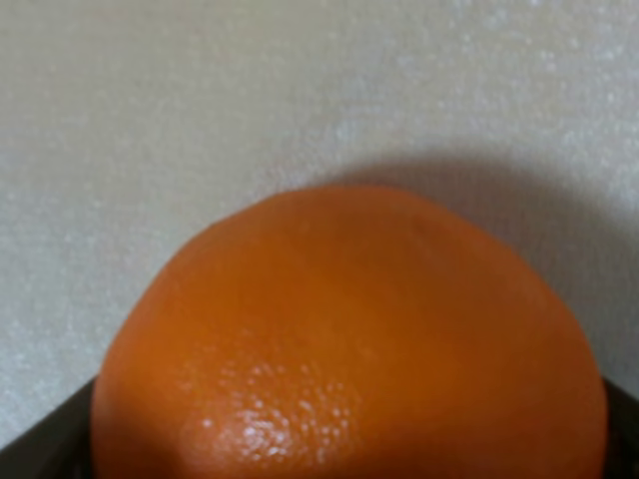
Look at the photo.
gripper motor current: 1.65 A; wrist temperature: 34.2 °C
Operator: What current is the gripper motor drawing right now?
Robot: The gripper motor is drawing 1.65 A.
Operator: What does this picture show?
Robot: It shows a close-up of a glossy, rounded orange object that looks like a citrus fruit, between dark gripper fingers over a pale surface.
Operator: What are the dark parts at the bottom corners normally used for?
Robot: They look like gripper fingers, which are used for grasping and holding things.
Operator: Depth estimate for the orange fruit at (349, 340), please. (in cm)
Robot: 7.1 cm
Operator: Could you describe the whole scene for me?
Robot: A smooth, shiny, rounded orange object, which looks like a piece of citrus fruit, fills the lower part of the view. It sits against a plain pale grey-beige surface, with a soft shadow to its upper right. Dark shapes, probably the gripper's fingers, show at the bottom corners on either side of it.
